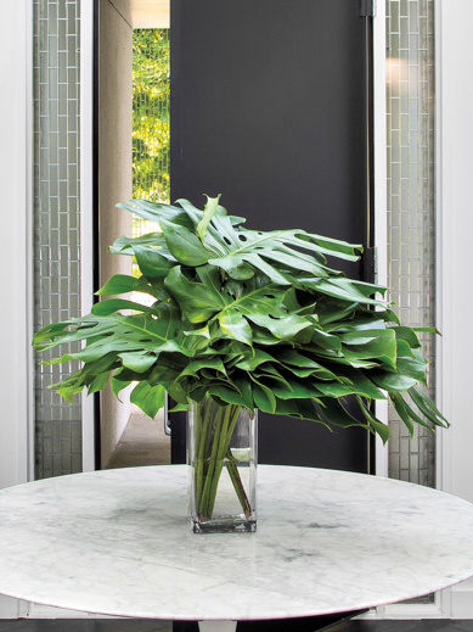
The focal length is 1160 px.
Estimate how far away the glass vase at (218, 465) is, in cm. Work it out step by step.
Edge pixels: (220, 402), (220, 532)
Actual size: about 22.8 cm
Size in the image = 532 - 402 = 130 px
Distance from the camera = focal length * actual size / size in the image = 1160 * 22.8 / 130 = 203.4 cm
